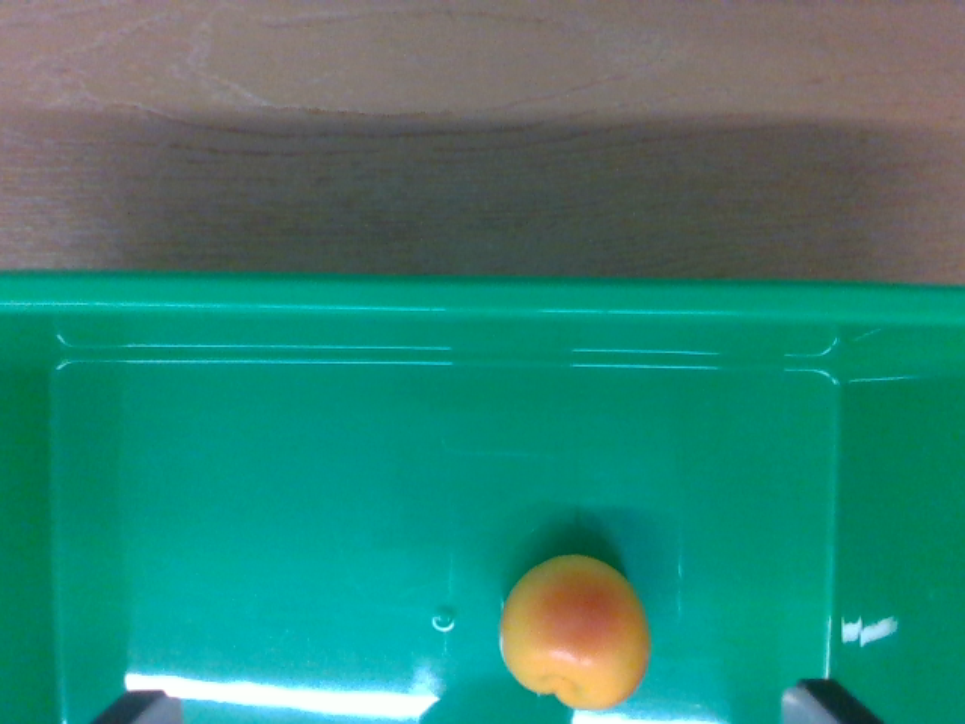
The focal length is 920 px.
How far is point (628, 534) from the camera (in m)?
0.41
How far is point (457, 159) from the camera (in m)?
0.41
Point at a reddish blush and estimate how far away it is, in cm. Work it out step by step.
Position in the image: (575, 629)
Edges: (545, 595), (614, 630)
Span in the image = √((614 − 545)² + (630 − 595)²) = 77 px
Physical span ≈ 3.0 cm
Distance = focal length × physical span ÷ span in the image = 920 × 3.0 ÷ 77 = 35.8 cm
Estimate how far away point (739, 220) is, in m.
0.41
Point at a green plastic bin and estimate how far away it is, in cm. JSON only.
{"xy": [302, 498], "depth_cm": 41.3}
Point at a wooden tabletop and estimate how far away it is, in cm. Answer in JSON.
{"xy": [483, 121], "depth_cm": 40.3}
